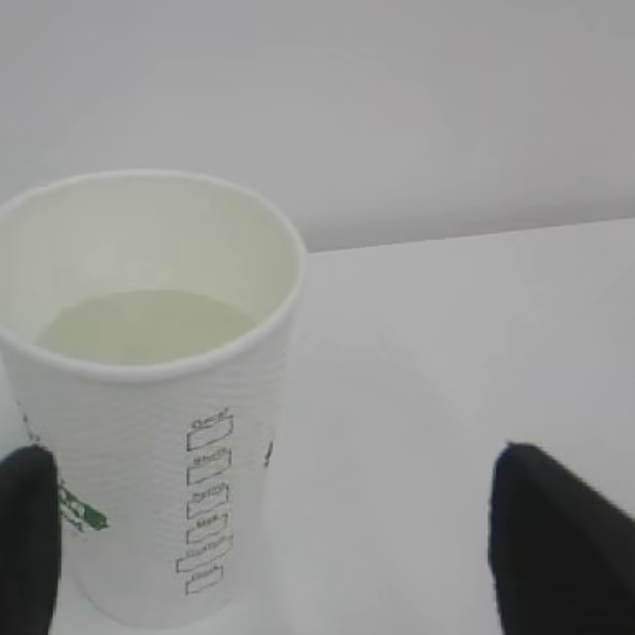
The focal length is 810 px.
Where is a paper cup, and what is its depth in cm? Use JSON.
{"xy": [139, 394], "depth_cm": 16.8}
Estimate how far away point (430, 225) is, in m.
0.454
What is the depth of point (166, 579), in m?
0.226
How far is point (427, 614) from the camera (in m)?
0.248
